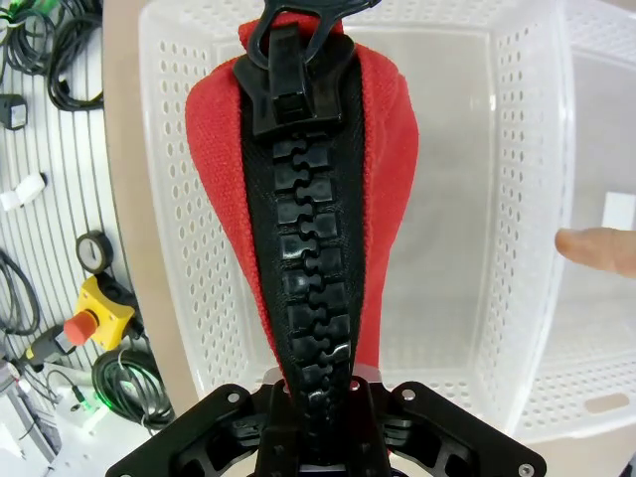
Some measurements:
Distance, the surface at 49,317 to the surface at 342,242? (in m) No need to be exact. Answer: 0.65 m
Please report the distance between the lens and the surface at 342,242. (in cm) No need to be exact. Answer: 7 cm
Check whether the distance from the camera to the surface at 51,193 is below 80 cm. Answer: yes
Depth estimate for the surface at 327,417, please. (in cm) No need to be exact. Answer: 8 cm
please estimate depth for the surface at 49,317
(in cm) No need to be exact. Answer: 50 cm
